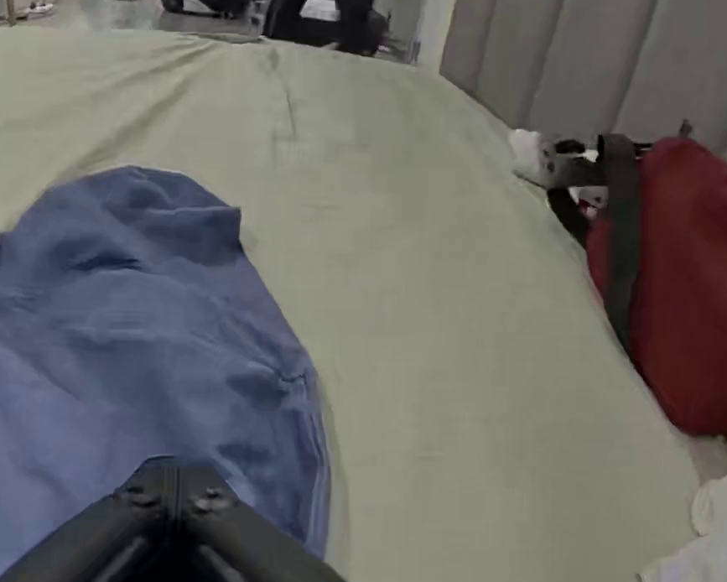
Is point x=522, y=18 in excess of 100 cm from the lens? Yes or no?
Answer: no
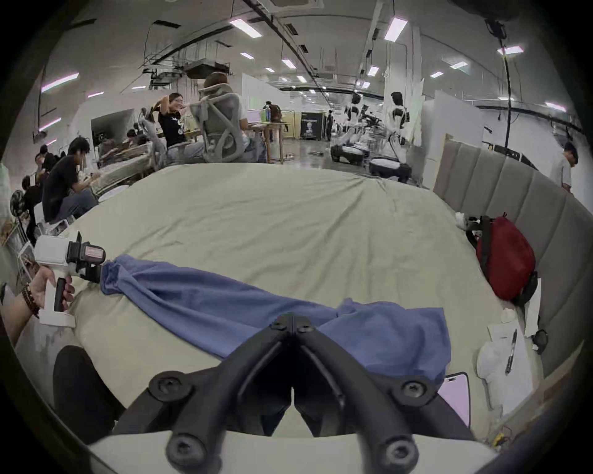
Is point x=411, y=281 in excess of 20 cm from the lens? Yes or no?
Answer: yes
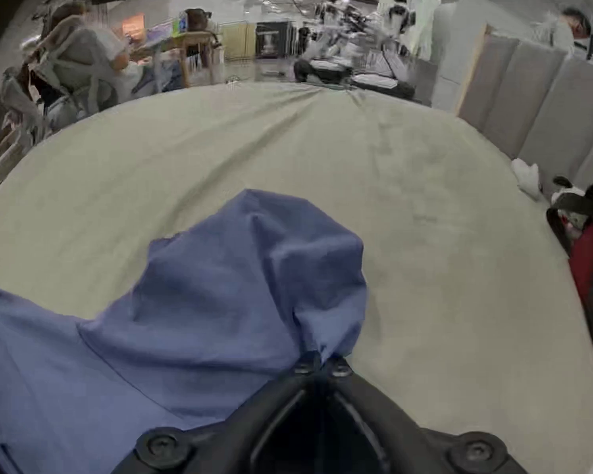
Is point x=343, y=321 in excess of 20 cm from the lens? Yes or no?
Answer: no
